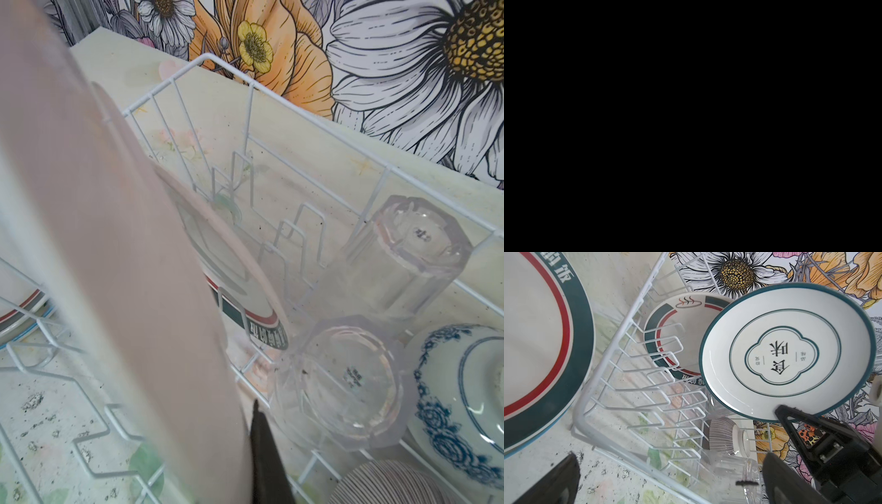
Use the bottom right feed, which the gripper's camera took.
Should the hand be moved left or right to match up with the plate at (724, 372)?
right
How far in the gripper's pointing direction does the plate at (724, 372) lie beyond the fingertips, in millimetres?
161
